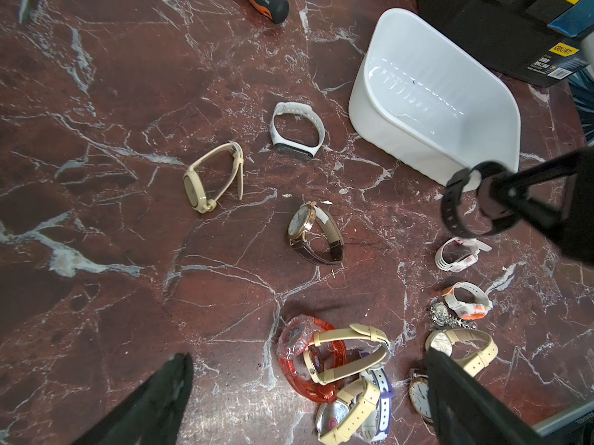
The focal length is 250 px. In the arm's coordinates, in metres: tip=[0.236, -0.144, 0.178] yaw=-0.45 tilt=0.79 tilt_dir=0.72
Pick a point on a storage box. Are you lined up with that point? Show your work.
Storage box: at (388, 134)
Going straight down, the gripper lands at: (246, 317)
Error right in the image ≈ 0.151 m
Error up in the image ≈ 0.194 m
Image right, in the arm's axes = (cos(yaw), sin(yaw)) = (cos(-0.45), sin(-0.45)) = (0.900, -0.435)
Image up, in the arm's axes = (-sin(yaw), cos(yaw)) = (0.435, 0.900)
Move = error right · image right + error up · image up = 0.151 · (0.900, -0.435) + 0.194 · (0.435, 0.900) = (0.220, 0.109) m
Target = tip + move = (0.236, -0.144) + (0.220, 0.109) = (0.456, -0.035) m
Length of the move = √(0.220² + 0.109²) = 0.246 m
Lined up (within 0.02 m)? 0.246 ≥ 0.02, so no
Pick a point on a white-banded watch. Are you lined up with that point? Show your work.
White-banded watch: at (295, 131)
Going straight down, the gripper lands at: (246, 317)
Error right in the image ≈ 0.047 m
Error up in the image ≈ 0.201 m
Image right, in the arm's axes = (cos(yaw), sin(yaw)) = (cos(-0.45), sin(-0.45)) = (0.900, -0.435)
Image up, in the arm's axes = (-sin(yaw), cos(yaw)) = (0.435, 0.900)
Move = error right · image right + error up · image up = 0.047 · (0.900, -0.435) + 0.201 · (0.435, 0.900) = (0.130, 0.160) m
Target = tip + move = (0.236, -0.144) + (0.130, 0.160) = (0.366, 0.016) m
Length of the move = √(0.130² + 0.160²) = 0.206 m
Lined up (within 0.02 m)? 0.206 ≥ 0.02, so no
